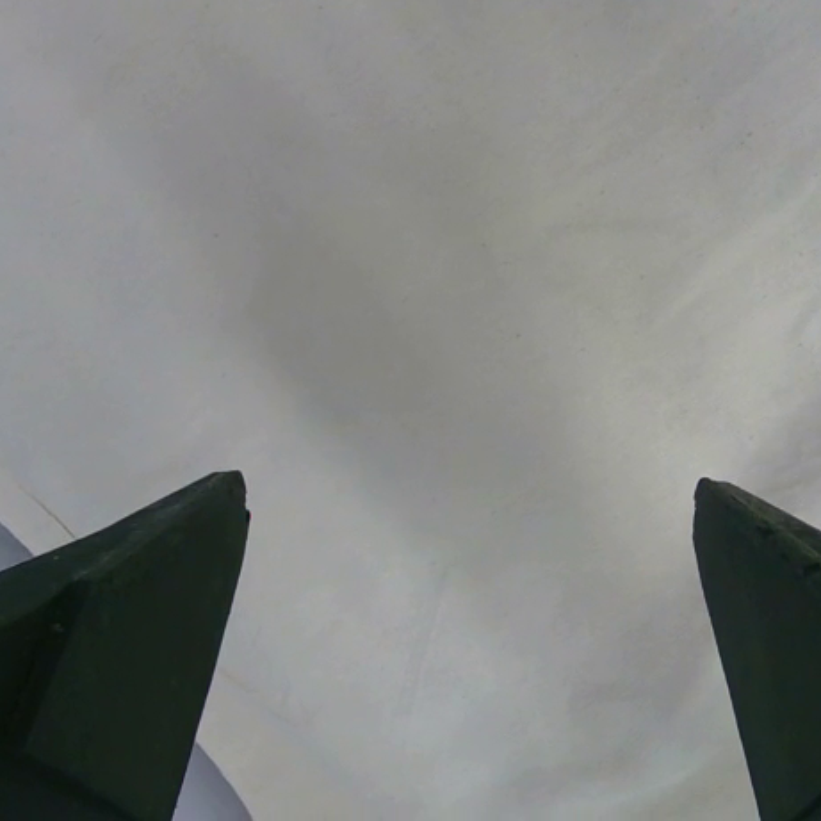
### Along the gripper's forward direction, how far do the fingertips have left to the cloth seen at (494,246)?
approx. 0.097 m

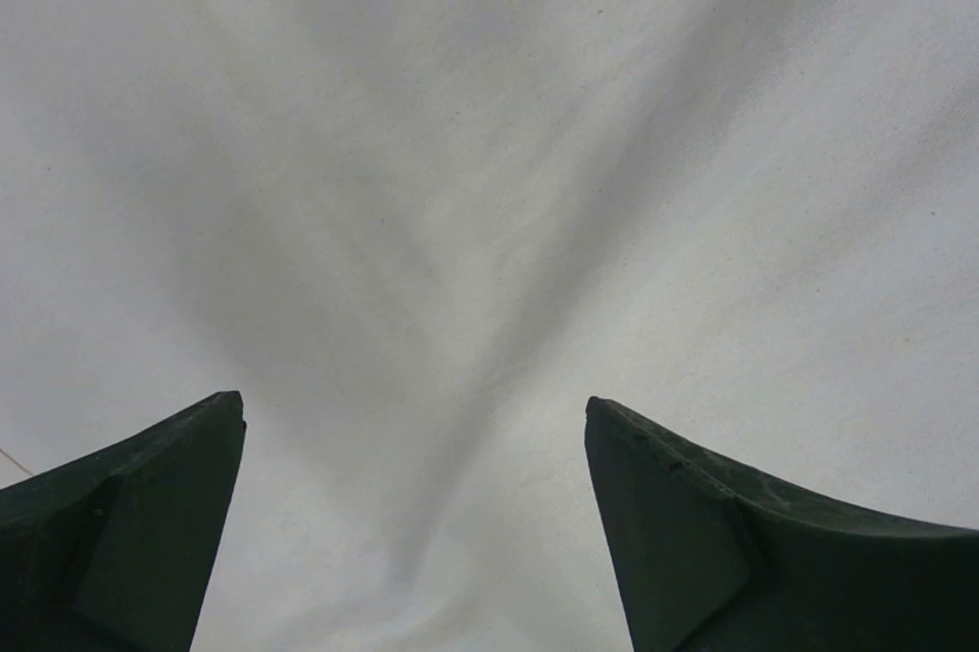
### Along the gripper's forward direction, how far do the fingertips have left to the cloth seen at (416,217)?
approx. 0.089 m

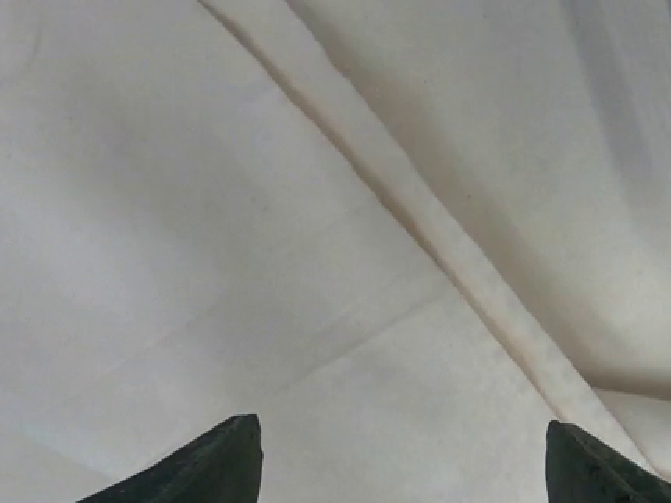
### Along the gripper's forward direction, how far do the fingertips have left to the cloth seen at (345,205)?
approx. 0.083 m

